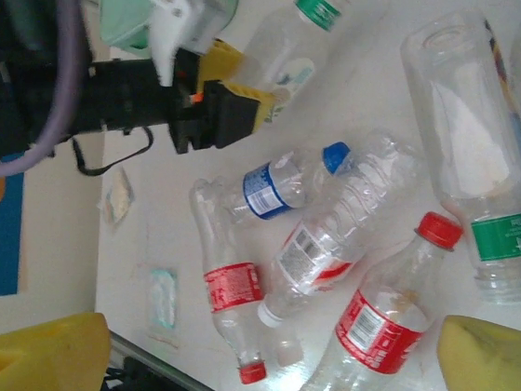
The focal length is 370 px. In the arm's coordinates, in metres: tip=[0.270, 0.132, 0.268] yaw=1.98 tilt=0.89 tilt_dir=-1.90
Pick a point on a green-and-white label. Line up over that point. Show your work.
Green-and-white label: pixel (503, 237)
Where the gripper would land: (478, 270)
Gap right in the picture ≈ 0.016 m
Gap up in the picture ≈ 0.022 m
Picture right, in the arm's axes = (cos(yaw), sin(yaw)) = (cos(1.98), sin(1.98)) = (-0.398, 0.917)
Picture up, in the arm's axes = (-sin(yaw), cos(yaw)) = (-0.917, -0.398)
Move = gap right × picture right + gap up × picture up = 0.016 × (-0.398, 0.917) + 0.022 × (-0.917, -0.398) = (-0.027, 0.006) m
Goal = tip + move = (0.270, 0.132) + (-0.027, 0.006) = (0.243, 0.138) m
Distance to move = √((-0.027)² + 0.006²) = 0.028 m
Lined up already (within 0.02 m)? 0.028 ≥ 0.02, so no
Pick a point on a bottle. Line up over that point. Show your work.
Bottle: pixel (392, 310)
Where the gripper would land: (478, 270)
Gap right in the picture ≈ -0.056 m
Gap up in the picture ≈ -0.032 m
Picture right, in the arm's axes = (cos(yaw), sin(yaw)) = (cos(1.98), sin(1.98)) = (-0.398, 0.917)
Picture up, in the arm's axes = (-sin(yaw), cos(yaw)) = (-0.917, -0.398)
Move = gap right × picture right + gap up × picture up = -0.056 × (-0.398, 0.917) + (-0.032) × (-0.917, -0.398) = (0.052, -0.039) m
Goal = tip + move = (0.270, 0.132) + (0.052, -0.039) = (0.322, 0.093) m
Distance to move = √(0.052² + (-0.039)²) = 0.065 m
Lined up already (within 0.02 m)? 0.065 ≥ 0.02, so no
